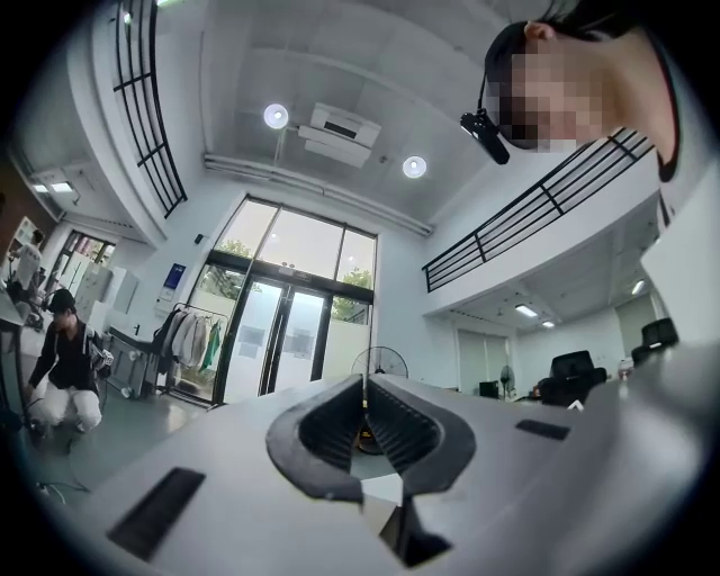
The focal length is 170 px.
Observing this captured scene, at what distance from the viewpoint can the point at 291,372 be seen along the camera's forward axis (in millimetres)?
2708

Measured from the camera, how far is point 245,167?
3133 mm

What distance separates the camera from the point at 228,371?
227.6cm

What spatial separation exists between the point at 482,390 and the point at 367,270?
469.5 centimetres

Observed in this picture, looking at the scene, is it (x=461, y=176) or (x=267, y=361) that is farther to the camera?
(x=461, y=176)

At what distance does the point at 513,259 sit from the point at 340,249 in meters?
3.565

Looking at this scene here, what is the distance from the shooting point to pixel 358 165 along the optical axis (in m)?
3.578

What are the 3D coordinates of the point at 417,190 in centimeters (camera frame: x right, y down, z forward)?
(169.5, -297.9, 460.9)

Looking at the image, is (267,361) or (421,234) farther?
(421,234)

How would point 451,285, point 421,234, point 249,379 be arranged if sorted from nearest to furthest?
point 249,379, point 451,285, point 421,234

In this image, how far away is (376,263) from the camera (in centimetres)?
419.3

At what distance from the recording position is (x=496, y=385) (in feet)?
11.670

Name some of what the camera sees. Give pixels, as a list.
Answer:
- person (65, 361)

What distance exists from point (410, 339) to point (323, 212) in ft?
12.449

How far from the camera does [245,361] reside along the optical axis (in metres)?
2.468

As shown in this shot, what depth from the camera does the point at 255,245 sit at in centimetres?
331.4

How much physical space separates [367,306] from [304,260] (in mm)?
1758

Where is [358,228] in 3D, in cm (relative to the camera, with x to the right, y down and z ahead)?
(-11.1, -165.5, 456.4)
